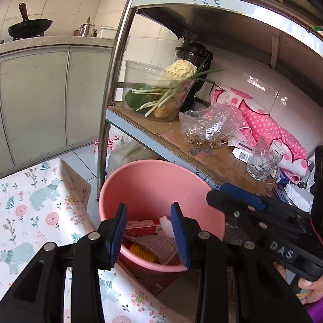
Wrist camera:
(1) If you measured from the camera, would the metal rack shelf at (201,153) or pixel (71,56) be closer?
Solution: The metal rack shelf at (201,153)
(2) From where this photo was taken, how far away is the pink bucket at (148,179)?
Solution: Approx. 33.7 cm
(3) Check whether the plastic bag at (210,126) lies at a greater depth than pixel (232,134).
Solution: No
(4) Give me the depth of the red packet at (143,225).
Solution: Approx. 37.0 cm
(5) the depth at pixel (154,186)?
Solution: Approx. 35.2 cm
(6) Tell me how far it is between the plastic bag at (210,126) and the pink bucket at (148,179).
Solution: Approx. 18.3 cm
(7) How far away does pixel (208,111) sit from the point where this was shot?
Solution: Approx. 37.2 cm
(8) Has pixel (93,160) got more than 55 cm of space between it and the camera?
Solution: Yes
